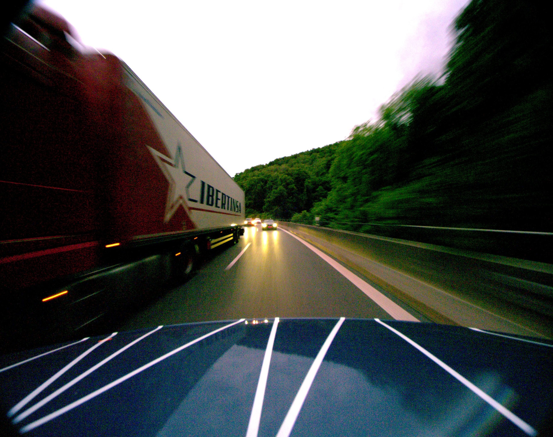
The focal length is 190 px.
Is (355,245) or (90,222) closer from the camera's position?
(90,222)

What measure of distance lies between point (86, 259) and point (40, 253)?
1.54 ft

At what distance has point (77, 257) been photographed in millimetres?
2254

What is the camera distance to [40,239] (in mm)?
1898

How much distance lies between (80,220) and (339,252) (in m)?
7.86

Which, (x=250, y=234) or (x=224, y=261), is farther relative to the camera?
(x=250, y=234)

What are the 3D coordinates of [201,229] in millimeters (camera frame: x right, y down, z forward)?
(-2355, 277, 5986)

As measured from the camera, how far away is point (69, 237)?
216 centimetres

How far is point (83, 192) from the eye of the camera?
2.32 m

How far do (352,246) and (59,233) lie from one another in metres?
7.27

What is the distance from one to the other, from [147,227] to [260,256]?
219 inches

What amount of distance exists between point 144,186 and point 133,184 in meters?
0.24

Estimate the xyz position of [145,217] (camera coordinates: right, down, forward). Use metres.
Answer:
(-2.32, -0.05, 3.40)

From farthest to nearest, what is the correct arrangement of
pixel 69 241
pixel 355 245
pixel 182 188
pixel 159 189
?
1. pixel 355 245
2. pixel 182 188
3. pixel 159 189
4. pixel 69 241

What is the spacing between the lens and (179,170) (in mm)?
4685

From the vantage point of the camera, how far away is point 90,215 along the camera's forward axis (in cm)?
239

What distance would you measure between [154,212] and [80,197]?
4.62ft

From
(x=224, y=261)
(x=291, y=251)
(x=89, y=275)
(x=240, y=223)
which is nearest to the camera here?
(x=89, y=275)

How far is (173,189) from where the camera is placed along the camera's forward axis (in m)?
4.38

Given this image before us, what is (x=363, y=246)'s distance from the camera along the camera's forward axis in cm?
636

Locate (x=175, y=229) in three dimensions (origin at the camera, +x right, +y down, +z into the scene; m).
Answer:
(-2.30, 0.20, 4.39)

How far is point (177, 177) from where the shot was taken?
4615mm

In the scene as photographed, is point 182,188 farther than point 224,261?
No
